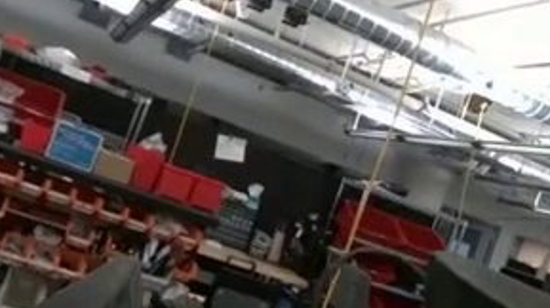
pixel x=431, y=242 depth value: 5.278 meters
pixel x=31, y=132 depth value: 2.230 meters
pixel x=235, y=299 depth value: 2.371 meters
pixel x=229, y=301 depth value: 2.367 meters
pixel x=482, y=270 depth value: 0.097 meters
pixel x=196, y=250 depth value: 2.440 meters
